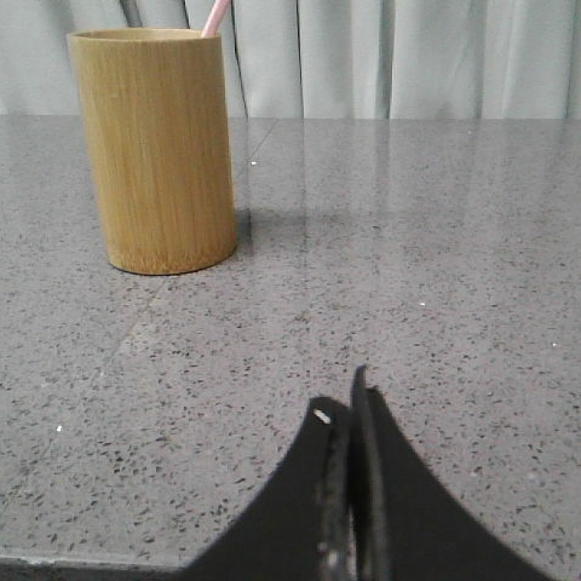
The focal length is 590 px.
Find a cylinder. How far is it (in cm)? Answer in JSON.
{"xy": [160, 148], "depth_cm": 32.1}
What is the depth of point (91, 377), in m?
0.266
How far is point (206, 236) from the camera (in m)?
0.355
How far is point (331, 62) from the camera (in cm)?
72.5
